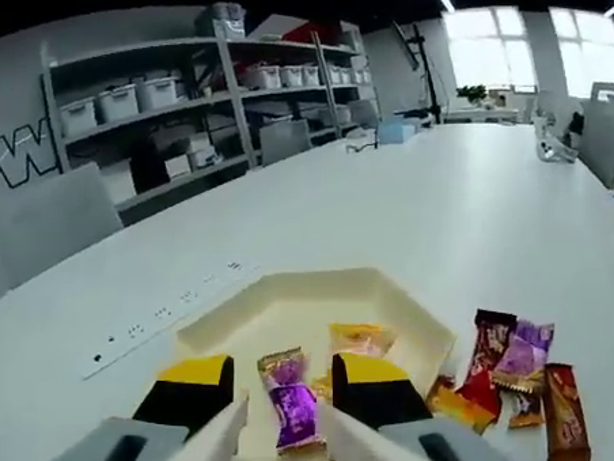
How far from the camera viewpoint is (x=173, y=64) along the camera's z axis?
218.9cm

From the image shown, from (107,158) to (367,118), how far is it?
2718 mm

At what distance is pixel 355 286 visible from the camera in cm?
26.1

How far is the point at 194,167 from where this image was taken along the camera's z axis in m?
2.270

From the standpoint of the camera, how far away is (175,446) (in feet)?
0.162

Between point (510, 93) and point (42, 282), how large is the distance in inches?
159.62

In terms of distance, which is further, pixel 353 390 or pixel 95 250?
pixel 95 250

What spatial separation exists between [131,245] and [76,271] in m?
0.156

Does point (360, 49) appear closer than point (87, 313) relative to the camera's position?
No

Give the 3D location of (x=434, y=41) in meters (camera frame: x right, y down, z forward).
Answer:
(2.502, -3.530, 4.204)

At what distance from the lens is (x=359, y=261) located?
0.345 m

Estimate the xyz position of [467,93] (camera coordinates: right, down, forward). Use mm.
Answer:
(2033, -1670, 2865)

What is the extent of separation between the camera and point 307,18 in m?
3.501

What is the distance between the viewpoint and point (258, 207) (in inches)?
25.58

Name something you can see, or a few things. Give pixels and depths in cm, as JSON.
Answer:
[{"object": "cream container", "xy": [409, 317], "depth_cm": 20.8}]

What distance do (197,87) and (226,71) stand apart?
1.872 feet

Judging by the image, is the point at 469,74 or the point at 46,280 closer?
the point at 46,280

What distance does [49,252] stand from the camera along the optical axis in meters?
0.622
